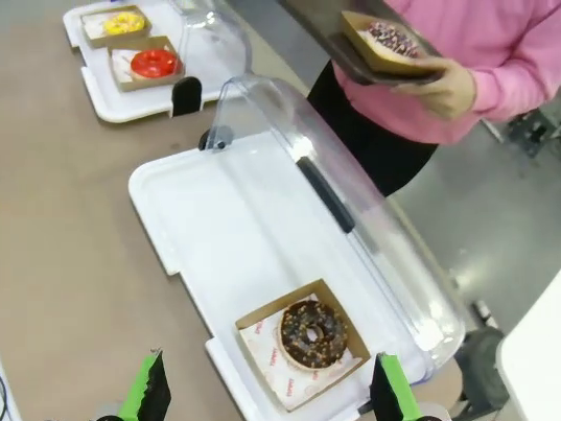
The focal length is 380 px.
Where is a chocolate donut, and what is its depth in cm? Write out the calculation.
Position in the image: (313, 354)
Opposite edges: (313, 301), (313, 368)
Span in pixels = 368 - 301 = 67 px
Physical span ≈ 8.9 cm
Depth = focal length × physical span / span in pixels = 380 × 8.9 / 67 = 50.5 cm
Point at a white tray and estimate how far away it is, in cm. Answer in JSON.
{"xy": [211, 62], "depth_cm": 60.2}
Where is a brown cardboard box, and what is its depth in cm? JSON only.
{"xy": [352, 21], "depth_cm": 51.2}
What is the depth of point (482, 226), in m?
2.12
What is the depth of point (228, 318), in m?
0.49
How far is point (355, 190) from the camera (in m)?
0.39
